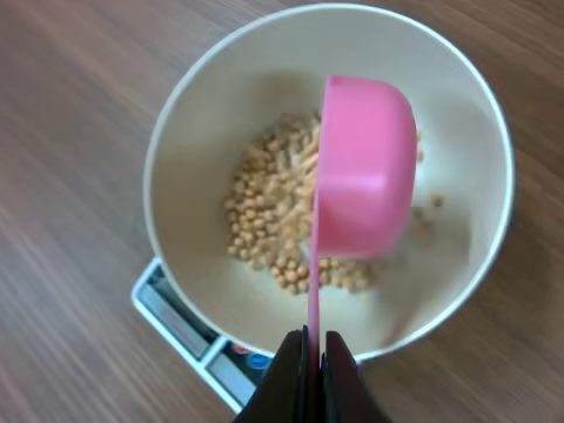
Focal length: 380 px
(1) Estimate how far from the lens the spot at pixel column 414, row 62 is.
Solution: Approximately 180 mm.
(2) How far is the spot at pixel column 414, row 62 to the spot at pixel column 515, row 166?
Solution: Approximately 119 mm.
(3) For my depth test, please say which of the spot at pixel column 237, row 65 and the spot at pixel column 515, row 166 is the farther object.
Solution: The spot at pixel column 515, row 166.
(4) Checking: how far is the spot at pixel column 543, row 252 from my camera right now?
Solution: Approximately 228 mm.
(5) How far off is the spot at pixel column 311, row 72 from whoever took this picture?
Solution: Approximately 215 mm.
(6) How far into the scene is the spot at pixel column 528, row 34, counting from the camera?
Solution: Approximately 256 mm.
